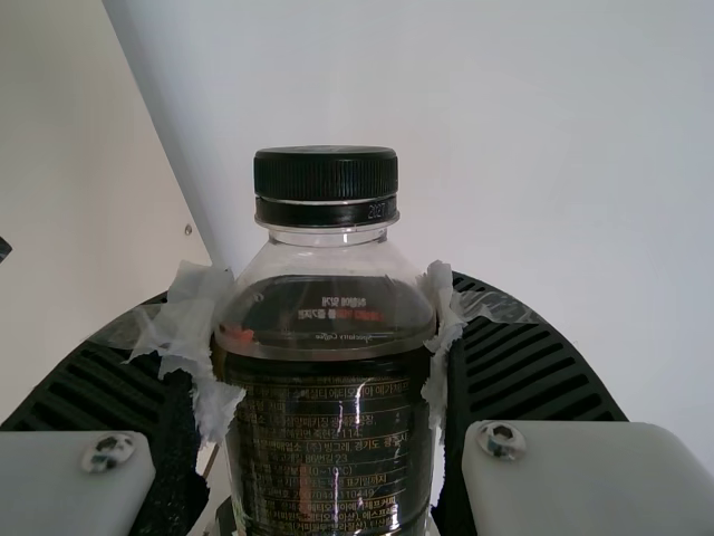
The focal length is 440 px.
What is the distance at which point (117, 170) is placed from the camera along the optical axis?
15.84 inches

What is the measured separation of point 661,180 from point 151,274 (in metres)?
0.57

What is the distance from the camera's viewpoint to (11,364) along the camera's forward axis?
0.35 m

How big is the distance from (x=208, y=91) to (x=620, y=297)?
0.56 m

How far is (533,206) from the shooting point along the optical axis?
490 millimetres

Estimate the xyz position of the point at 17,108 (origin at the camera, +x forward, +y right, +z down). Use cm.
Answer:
(29.6, -23.3, -10.4)

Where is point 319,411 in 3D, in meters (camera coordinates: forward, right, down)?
(0.093, -0.008, 0.032)

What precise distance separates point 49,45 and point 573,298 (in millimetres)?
613

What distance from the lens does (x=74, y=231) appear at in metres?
0.37

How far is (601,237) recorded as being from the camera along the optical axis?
1.676 feet

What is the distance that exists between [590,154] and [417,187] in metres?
0.18

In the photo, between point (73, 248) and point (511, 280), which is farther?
point (511, 280)

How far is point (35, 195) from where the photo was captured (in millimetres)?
327

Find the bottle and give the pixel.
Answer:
(325, 423)

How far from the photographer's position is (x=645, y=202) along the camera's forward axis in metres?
0.47

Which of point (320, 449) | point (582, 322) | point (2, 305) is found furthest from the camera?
point (582, 322)

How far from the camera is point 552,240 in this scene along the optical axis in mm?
521
